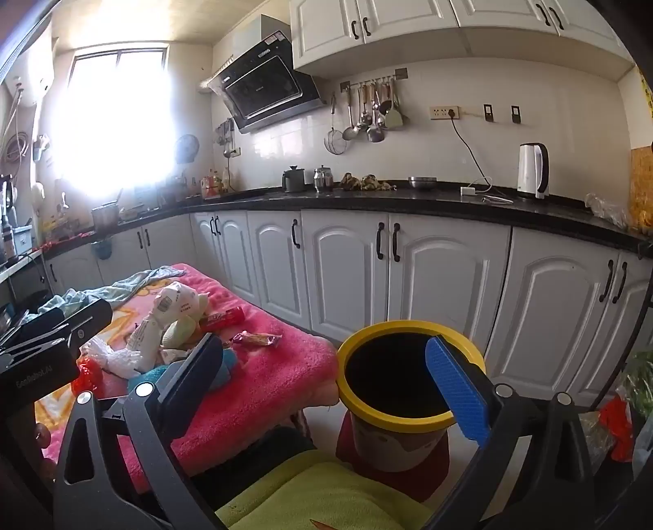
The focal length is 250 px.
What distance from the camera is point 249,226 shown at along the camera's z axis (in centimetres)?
129.2

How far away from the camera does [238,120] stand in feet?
5.772

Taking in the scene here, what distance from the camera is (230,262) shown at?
1.553 metres

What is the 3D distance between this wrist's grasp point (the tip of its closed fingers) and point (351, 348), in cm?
35.3

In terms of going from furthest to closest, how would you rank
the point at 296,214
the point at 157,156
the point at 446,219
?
the point at 157,156
the point at 296,214
the point at 446,219

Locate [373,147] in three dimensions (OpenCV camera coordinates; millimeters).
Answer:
(278, -684, 1289)

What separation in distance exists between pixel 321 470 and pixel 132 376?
0.923 ft

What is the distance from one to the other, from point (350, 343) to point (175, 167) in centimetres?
243.5

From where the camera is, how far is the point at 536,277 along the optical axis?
52.7 cm

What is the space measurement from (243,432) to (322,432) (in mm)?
630

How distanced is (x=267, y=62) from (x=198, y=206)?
3.637 ft

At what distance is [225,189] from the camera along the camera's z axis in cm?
212.1

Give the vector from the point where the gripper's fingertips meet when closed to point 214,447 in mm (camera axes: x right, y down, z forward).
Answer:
(-131, 174, 87)

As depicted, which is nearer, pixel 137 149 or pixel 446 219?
pixel 446 219

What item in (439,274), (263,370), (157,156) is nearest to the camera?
(263,370)

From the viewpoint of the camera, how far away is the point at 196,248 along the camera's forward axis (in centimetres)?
185.0

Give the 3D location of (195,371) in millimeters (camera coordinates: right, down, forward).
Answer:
(-51, 41, 84)

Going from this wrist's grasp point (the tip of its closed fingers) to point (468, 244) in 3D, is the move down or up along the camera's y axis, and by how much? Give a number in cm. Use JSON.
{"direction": "up", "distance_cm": 10.7}

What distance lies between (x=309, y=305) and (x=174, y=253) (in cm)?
124.9

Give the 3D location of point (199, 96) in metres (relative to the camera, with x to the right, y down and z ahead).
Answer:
(-1.358, -1.868, 1.983)

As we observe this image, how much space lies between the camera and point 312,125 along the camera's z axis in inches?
58.15

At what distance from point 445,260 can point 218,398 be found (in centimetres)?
69.6

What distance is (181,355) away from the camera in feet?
1.060

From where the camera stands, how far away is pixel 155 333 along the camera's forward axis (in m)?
0.327

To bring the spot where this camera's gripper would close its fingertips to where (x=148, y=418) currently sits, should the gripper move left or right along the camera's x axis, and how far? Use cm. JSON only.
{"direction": "left", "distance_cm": 5.4}

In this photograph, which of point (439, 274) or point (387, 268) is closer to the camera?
point (439, 274)

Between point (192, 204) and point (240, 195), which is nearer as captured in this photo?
point (240, 195)
